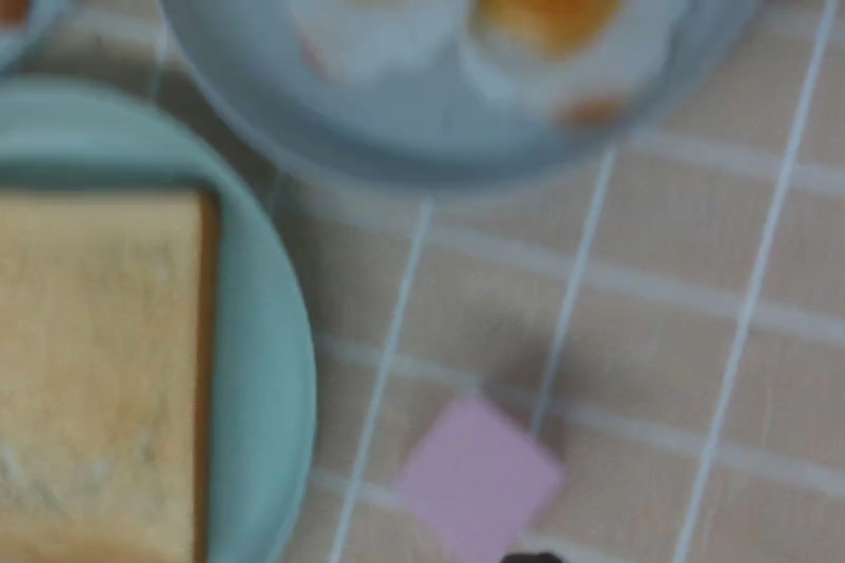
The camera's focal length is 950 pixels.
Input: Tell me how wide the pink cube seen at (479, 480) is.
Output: roughly 0.035 m
